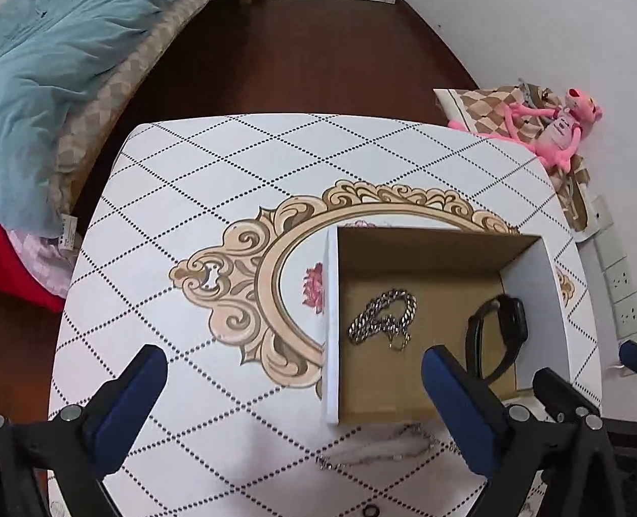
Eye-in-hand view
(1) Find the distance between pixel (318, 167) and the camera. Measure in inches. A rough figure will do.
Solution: I'd say 12 in.
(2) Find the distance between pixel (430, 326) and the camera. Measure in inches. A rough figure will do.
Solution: I'd say 9 in.
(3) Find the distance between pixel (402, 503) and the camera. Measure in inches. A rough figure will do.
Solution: I'd say 7 in.
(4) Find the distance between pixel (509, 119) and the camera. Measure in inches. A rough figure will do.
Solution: I'd say 27 in.
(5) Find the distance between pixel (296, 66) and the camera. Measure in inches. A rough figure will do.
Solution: I'd say 46 in.
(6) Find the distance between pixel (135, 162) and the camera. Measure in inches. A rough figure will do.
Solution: I'd say 12 in.
